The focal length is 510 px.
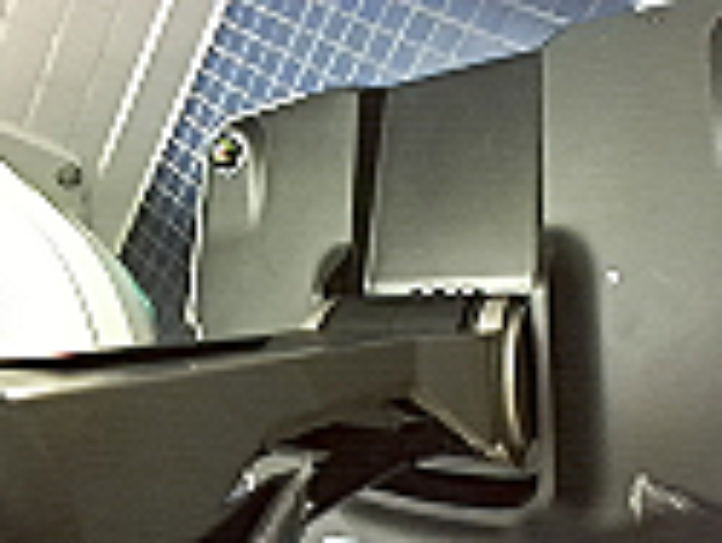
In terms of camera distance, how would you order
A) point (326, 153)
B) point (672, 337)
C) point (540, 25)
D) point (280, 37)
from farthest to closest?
point (280, 37)
point (540, 25)
point (326, 153)
point (672, 337)

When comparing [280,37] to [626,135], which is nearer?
[626,135]

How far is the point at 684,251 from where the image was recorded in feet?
1.23

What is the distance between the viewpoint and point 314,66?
91.1 cm

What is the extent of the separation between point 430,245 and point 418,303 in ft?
0.35

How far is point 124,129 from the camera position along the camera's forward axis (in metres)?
1.06

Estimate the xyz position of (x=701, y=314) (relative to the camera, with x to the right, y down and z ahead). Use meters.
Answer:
(0.255, 0.033, 0.364)

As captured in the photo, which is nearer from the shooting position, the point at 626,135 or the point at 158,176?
the point at 626,135

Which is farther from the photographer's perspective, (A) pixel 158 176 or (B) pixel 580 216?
(A) pixel 158 176

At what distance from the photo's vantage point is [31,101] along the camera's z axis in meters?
0.92

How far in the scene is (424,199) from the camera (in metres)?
0.52

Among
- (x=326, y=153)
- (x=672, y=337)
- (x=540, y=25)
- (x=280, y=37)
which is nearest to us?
(x=672, y=337)

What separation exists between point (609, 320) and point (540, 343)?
0.06 meters

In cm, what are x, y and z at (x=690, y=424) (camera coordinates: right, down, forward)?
(24.4, 11.4, 36.0)

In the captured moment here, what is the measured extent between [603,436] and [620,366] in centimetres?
5.7

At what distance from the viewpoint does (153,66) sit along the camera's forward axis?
1028 mm

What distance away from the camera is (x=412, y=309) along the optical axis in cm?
41.6

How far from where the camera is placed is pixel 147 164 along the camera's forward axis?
1.14m

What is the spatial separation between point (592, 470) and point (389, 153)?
36.7 centimetres

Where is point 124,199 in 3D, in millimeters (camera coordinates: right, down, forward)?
(-522, -159, 1140)

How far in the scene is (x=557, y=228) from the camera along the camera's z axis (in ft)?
1.38

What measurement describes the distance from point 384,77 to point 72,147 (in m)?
0.63

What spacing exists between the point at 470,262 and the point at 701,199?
195 millimetres
